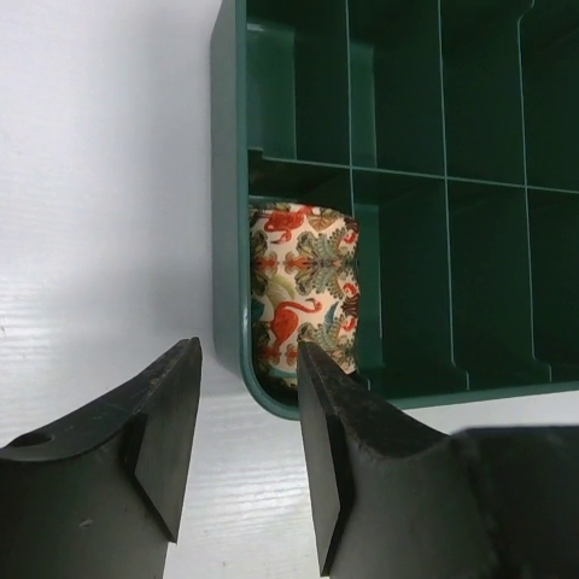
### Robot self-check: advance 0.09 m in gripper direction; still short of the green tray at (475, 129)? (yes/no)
Yes

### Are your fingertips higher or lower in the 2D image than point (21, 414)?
Higher

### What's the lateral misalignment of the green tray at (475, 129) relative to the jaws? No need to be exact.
6 in right

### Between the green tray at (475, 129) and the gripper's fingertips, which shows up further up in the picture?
The green tray at (475, 129)

